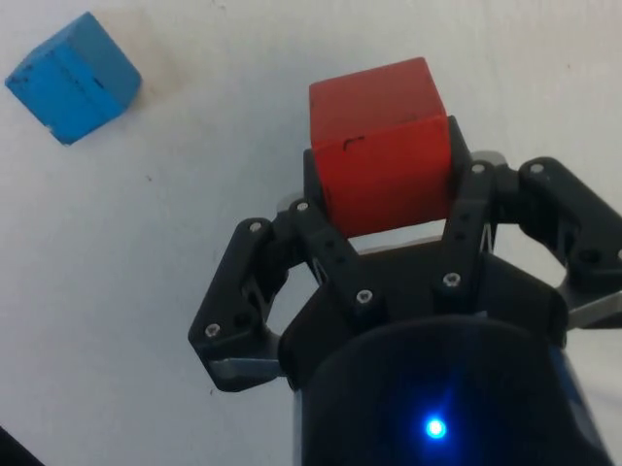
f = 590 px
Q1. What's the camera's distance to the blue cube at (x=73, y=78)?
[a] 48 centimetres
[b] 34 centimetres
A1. b

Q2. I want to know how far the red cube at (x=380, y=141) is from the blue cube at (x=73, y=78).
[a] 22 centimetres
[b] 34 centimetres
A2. a

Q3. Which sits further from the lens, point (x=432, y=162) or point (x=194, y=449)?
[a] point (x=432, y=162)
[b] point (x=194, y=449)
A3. b

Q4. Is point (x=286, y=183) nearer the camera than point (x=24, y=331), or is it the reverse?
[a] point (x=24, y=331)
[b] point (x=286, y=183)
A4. b

